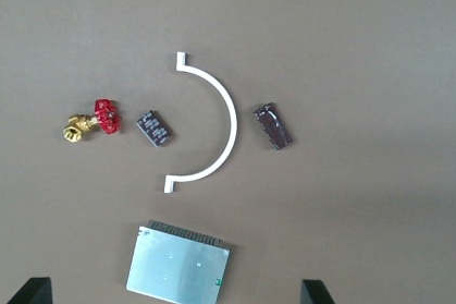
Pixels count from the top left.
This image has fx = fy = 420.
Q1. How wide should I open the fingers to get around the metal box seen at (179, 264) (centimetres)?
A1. 12.9 cm

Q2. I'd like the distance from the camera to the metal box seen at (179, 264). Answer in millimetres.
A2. 594 mm

